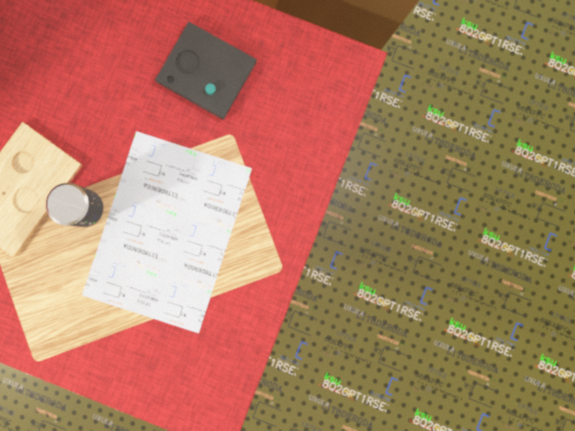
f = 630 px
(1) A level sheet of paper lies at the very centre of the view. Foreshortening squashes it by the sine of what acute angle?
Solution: 84°
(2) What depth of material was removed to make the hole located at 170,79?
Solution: 0.6 centimeters
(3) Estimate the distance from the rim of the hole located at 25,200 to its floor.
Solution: 0.5 centimeters
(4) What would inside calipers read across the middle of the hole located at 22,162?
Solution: 3.9 centimeters
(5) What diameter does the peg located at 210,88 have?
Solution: 1.7 centimeters
